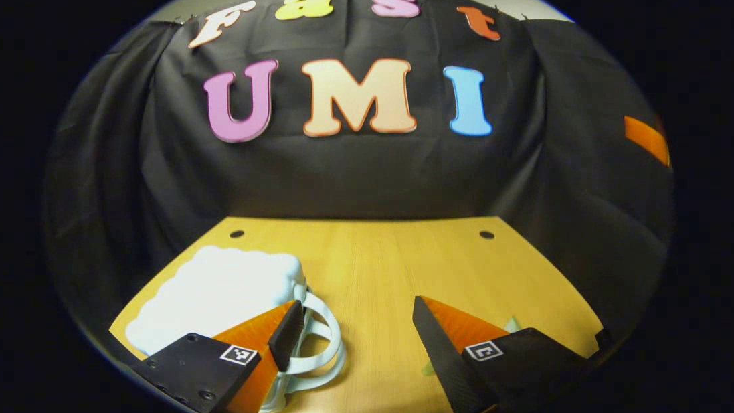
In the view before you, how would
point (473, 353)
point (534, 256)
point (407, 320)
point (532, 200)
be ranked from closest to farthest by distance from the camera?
1. point (473, 353)
2. point (407, 320)
3. point (534, 256)
4. point (532, 200)

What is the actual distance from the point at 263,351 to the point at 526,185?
92.1cm

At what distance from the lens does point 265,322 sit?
100mm

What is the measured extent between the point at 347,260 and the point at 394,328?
23.5 centimetres

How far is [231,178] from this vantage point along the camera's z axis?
2.112 ft

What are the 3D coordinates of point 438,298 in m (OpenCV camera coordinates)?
(0.147, 0.210, 0.379)

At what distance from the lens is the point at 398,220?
2.343ft

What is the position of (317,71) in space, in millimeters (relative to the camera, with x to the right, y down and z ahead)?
(-140, -454, 506)

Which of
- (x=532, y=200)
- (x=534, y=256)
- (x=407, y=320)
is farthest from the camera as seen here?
(x=532, y=200)

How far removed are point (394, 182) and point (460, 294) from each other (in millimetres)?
424

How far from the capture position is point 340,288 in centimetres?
41.6

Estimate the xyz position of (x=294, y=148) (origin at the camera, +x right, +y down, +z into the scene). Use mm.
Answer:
(-220, -204, 609)

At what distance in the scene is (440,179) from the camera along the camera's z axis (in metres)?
0.658

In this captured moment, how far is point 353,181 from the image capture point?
2.188 ft

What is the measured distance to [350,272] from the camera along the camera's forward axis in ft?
1.529

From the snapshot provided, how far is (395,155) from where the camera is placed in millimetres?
628

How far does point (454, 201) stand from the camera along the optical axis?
698mm

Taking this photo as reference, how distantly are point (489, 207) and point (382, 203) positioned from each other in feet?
1.347

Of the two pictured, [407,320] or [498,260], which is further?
[498,260]

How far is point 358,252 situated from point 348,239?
7.5cm

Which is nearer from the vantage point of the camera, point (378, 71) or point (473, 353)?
point (473, 353)

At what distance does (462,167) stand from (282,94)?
0.623m
